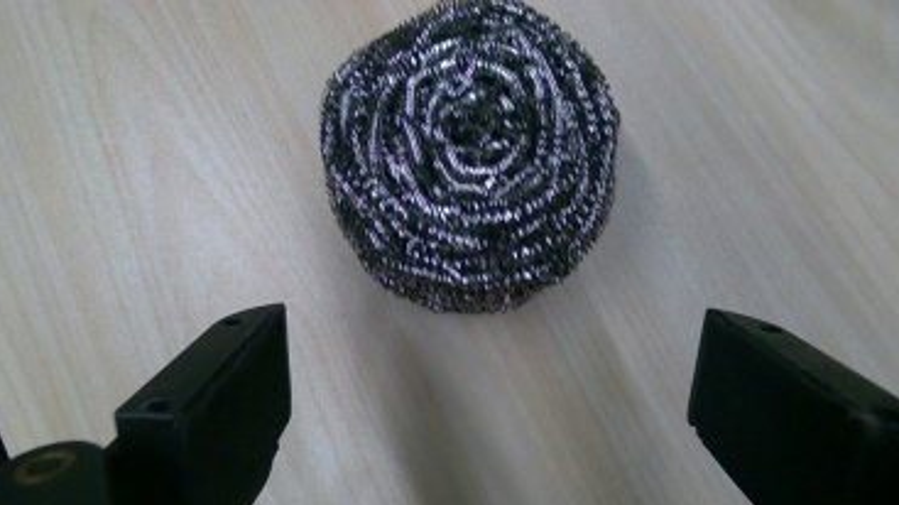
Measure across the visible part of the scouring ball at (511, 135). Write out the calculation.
Physical size ≈ 5.6 cm
Endpoints: (345, 230), (606, 81)
Apparent size = sqrt((606 - 345)^2 + (230 - 81)^2) = 301 px
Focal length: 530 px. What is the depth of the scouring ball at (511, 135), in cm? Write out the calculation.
Distance = focal length * physical size / apparent size = 530 * 5.6 / 301 = 9.9 cm
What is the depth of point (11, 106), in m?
0.144
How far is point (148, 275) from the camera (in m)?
0.137
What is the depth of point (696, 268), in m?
0.126
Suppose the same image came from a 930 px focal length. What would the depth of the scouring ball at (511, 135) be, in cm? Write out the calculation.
Distance = focal length * physical size / apparent size = 930 * 5.6 / 301 = 17.3 cm
